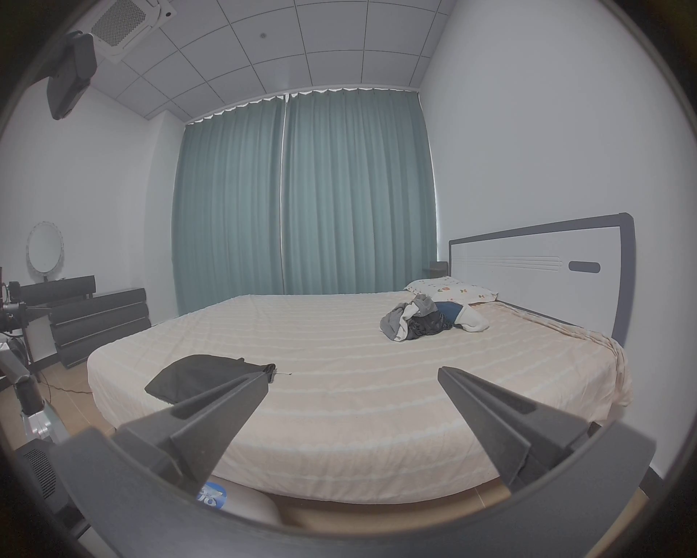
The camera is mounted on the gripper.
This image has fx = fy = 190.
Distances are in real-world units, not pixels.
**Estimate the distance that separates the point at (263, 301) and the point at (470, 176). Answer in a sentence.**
A string stretched from the point at (263, 301) to the point at (470, 176) would measure 1.89 meters.

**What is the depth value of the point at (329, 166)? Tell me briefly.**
The camera depth at the point at (329, 166) is 1.84 meters.

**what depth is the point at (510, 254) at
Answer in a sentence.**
The distance from the camera to the point at (510, 254) is 0.87 meters.

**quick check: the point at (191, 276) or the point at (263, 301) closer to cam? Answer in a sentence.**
Checking the point at (191, 276) against the point at (263, 301), the one with less depth is the point at (263, 301).

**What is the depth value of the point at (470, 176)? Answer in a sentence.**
From the viewpoint of this photo, the point at (470, 176) is 1.18 meters away.

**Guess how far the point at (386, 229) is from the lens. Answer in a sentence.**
The distance from the camera to the point at (386, 229) is 1.92 meters.

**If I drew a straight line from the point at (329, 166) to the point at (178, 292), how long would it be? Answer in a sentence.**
The 3D distance between the point at (329, 166) and the point at (178, 292) comes to 2.48 meters.

